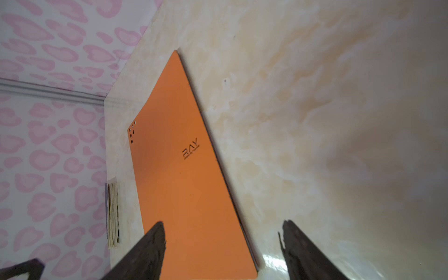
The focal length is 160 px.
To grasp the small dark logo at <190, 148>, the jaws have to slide left.
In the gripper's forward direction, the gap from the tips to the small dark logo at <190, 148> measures 14 cm.
